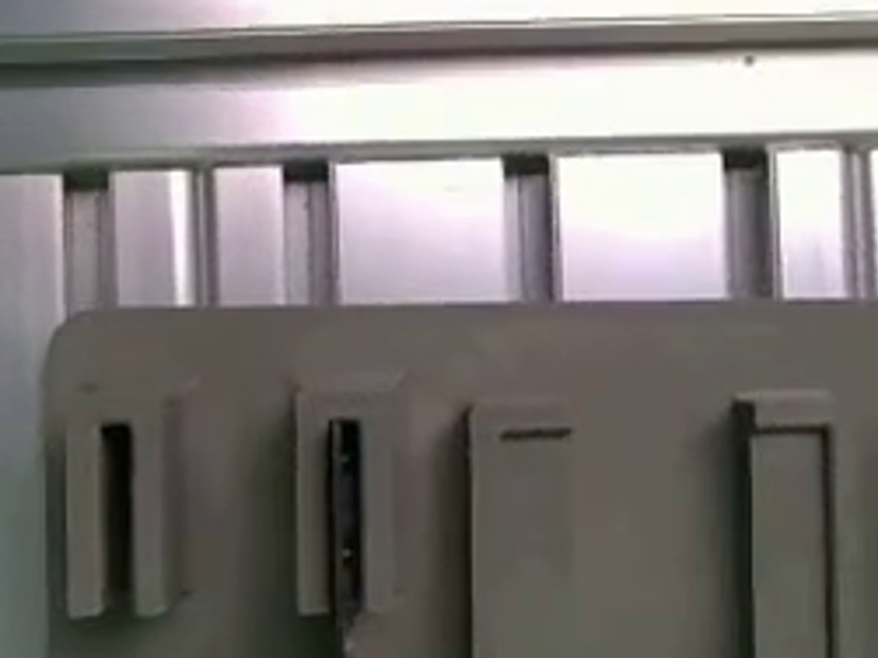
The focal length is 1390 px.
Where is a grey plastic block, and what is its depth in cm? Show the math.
Position in the image: (522, 516)
Opposite edges: (469, 578), (574, 576)
Span in pixels = √((574 - 469)² + (578 - 576)²) = 105 px
Actual span ≈ 1.8 cm
Depth = focal length × actual span / span in pixels = 1390 × 1.8 / 105 = 23.8 cm
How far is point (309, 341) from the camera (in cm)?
24.2
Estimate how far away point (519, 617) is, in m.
0.232
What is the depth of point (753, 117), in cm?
25.0
